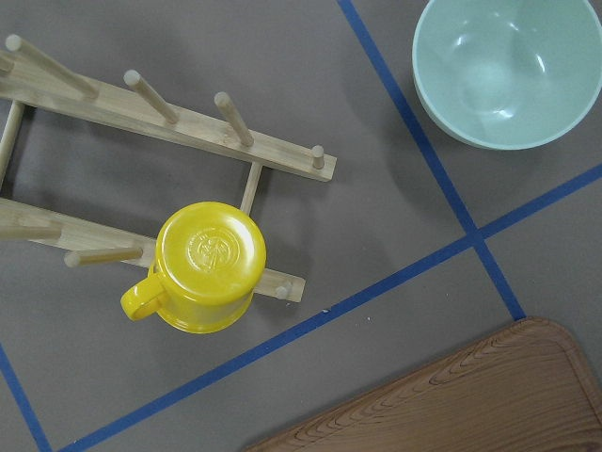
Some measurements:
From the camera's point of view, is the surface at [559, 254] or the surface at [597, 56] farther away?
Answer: the surface at [559, 254]
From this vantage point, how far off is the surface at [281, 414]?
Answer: 36 cm
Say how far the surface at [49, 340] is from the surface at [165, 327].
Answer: 10 cm
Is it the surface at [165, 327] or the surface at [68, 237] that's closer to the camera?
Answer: the surface at [68, 237]
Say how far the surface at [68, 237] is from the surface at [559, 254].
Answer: 38 cm
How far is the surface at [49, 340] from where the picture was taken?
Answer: 37 cm
